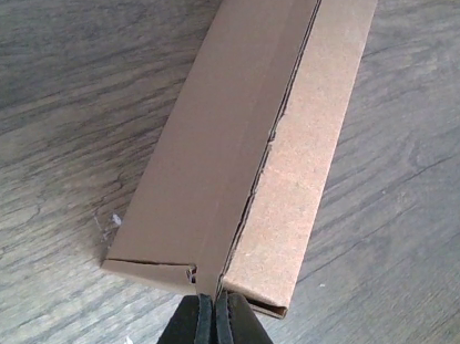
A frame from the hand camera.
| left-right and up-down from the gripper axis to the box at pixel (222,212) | 0.3 cm to the right, 0.6 cm up |
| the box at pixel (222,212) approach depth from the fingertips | 3.5 cm |
